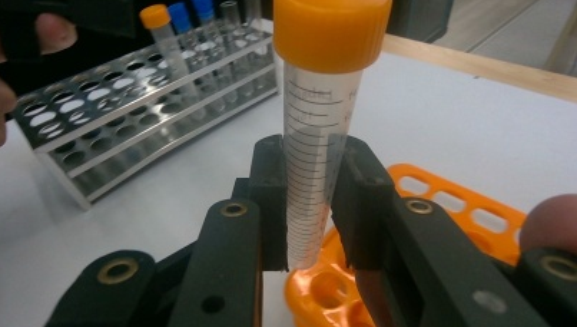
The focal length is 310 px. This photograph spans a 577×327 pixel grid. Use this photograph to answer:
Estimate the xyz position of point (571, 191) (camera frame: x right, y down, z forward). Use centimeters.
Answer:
(21.9, 2.2, 24.1)

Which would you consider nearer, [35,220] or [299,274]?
[299,274]

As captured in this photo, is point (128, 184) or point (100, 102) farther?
point (128, 184)

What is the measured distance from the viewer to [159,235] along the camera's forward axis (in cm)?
24.6

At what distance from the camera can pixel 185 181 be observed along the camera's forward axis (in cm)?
28.8

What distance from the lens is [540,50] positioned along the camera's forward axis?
182.4cm

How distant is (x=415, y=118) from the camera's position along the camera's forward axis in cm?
32.6

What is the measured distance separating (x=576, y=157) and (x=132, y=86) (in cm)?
39.2

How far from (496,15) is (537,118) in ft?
8.408

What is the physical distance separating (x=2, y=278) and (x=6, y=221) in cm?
6.5

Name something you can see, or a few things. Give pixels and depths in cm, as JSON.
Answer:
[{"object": "orange-capped tube", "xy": [319, 128], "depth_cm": 6.4}]

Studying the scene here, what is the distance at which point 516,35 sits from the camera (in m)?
1.997

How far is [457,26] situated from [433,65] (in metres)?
2.192

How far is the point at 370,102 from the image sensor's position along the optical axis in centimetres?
35.6

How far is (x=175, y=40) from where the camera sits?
10.85 inches

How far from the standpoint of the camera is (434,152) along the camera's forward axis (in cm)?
28.7

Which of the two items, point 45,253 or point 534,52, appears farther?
point 534,52

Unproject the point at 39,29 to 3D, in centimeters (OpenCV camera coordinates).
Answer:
(-13.5, -7.3, 16.7)
